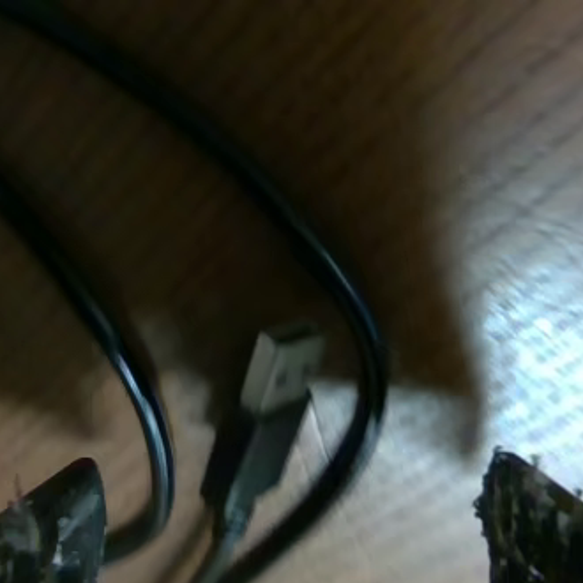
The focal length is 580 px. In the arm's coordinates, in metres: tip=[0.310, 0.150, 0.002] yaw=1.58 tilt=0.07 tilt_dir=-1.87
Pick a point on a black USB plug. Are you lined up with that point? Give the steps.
Black USB plug: at (257, 439)
Going straight down, the gripper lands at: (287, 484)
Gap right in the picture: about -0.004 m
Gap up in the picture: about 0.015 m
Picture right, in the arm's axes = (cos(yaw), sin(yaw)) = (cos(1.58), sin(1.58)) = (-0.009, 1.000)
Picture up, in the arm's axes = (-sin(yaw), cos(yaw)) = (-1.000, -0.009)
Move = gap right * picture right + gap up * picture up = -0.004 * (-0.009, 1.000) + 0.015 * (-1.000, -0.009) = (-0.015, -0.004) m
New position = tip + move = (0.310, 0.150) + (-0.015, -0.004) = (0.295, 0.146) m
Distance to move = sqrt((-0.015)^2 + (-0.004)^2) = 0.016 m
Lined up (within 0.02 m)? 0.016 < 0.02, so yes
